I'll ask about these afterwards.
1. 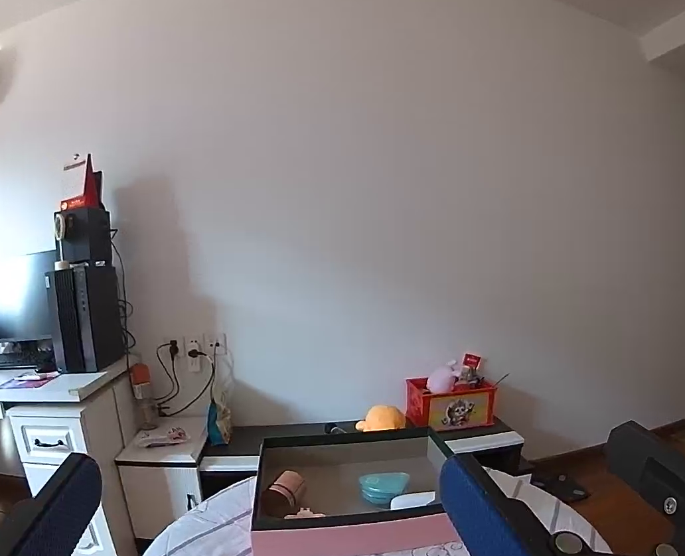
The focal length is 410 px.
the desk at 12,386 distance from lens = 0.97 metres.
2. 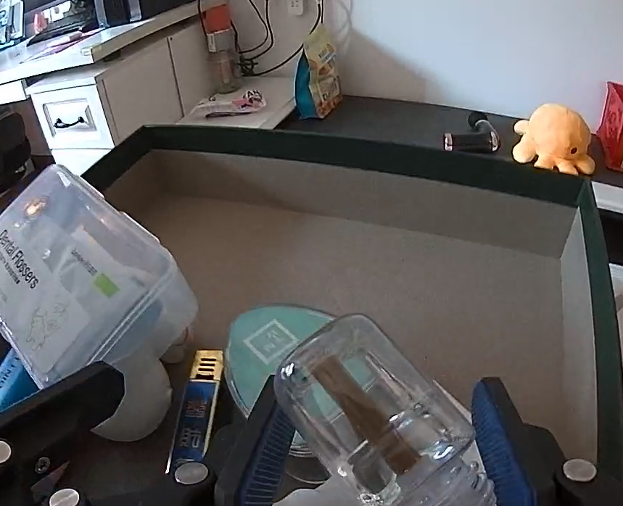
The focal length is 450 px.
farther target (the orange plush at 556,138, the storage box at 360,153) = The orange plush.
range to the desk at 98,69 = 0.86 metres.
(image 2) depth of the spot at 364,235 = 0.25 metres.
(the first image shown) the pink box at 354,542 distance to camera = 0.39 metres.
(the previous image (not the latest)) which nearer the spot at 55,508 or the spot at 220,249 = The spot at 55,508.
